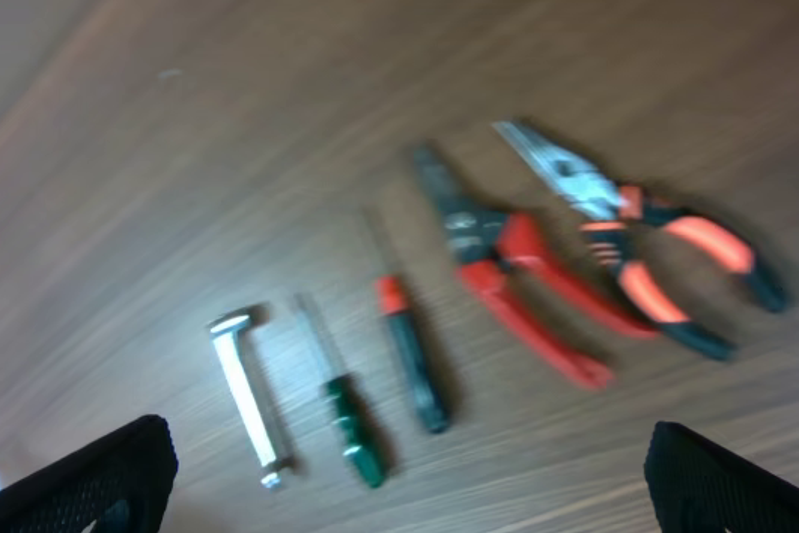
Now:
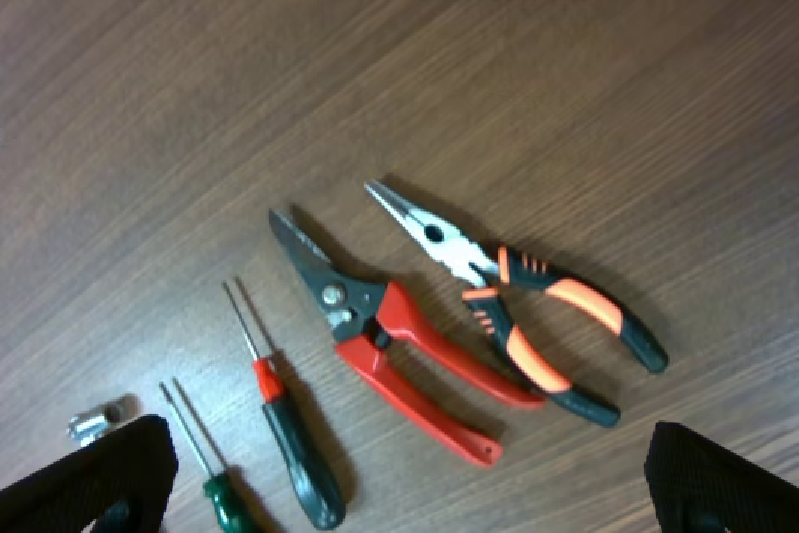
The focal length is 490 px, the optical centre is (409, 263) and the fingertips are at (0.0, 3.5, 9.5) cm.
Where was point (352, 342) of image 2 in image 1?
[473, 266]
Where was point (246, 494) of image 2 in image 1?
[360, 398]
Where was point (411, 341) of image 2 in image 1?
[531, 267]
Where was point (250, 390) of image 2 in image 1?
[374, 305]
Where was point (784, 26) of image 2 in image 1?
out of view
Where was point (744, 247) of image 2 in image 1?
out of view
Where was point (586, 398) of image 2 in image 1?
[701, 332]
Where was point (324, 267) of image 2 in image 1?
[454, 196]
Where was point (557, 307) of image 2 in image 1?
[681, 245]
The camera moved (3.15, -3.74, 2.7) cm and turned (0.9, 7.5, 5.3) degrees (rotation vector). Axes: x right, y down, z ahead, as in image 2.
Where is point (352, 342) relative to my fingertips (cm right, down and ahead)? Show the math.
In image 1: (473, 266)
Lens distortion: small
Corrected for the turn = (473, 266) rotated by (-0.9, -7.5, -5.3) degrees = (409, 271)
Parallax in y = 271 - 342 = -71 px
Pixels from centre = 271 - 263 = 8 px
Depth = (focal length · move down - pixels from centre · move ahead) / parallax = (490 · (-3.74) - 8 · 2.7) / (-71) = (-1832.6 - 21.6) / (-71) = -1854.2 / (-71) = 26.1 cm
Right of the camera = (x - centre x) · depth / focal length = (352 - 409) · 26.1 / 490 = -3.0 cm
Down from the camera = (y - centre y) · depth / focal length = (342 - 263) · 26.1 / 490 = 4.2 cm
Offset = (right, down, depth) - fingertips = (-3.0, 4.2, 26.1) - (0.0, 3.5, 9.5) = (-3.0, 0.7, 16.6) cm
Between the fingers? no
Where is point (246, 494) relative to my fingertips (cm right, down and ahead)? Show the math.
In image 1: (360, 398)
Lens distortion: small
Corrected for the turn = (360, 398) rotated by (-0.9, -7.5, -5.3) degrees = (307, 416)
Parallax in y = 416 - 494 = -78 px
Pixels from centre = 416 - 263 = 153 px
Depth = (focal length · move down - pixels from centre · move ahead) / parallax = (490 · (-3.74) - 153 · 2.7) / (-78) = (-1832.6 - 413.1) / (-78) = -2245.7 / (-78) = 28.8 cm
Right of the camera ≈ -9.7 cm
Down from the camera ≈ 13.7 cm
Offset = (right, down, depth) - fingertips = (-9.7, 13.7, 28.8) - (0.0, 3.5, 9.5) = (-9.7, 10.2, 19.3) cm
Between the fingers? no
